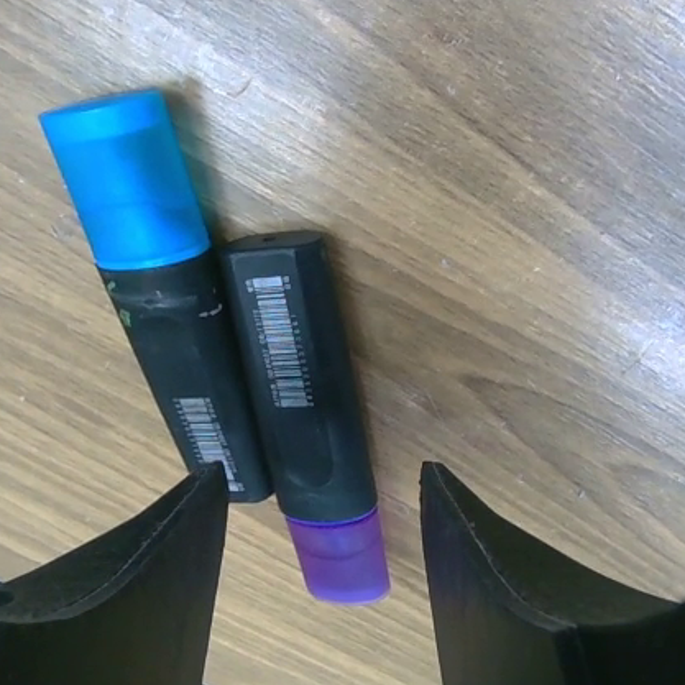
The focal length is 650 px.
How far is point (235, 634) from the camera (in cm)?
23.7
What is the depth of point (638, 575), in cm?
18.3
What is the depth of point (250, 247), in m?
0.14
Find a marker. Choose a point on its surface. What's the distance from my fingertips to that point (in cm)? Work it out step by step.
Where the fingertips would meet: pixel (321, 478), depth: about 14.9 cm
Marker: pixel (115, 147), depth: about 12.4 cm
Forward = object depth - fingertip depth = 12.4 - 14.9 = -2.5 cm
Right of the fingertips: about -3.9 cm
Down from the fingertips: about -6.7 cm
Straight-line distance = sqrt(forward^2 + right^2 + down^2) = sqrt((-2.5)^2 + (-3.9)^2 + (-6.7)^2) = 8.1 cm
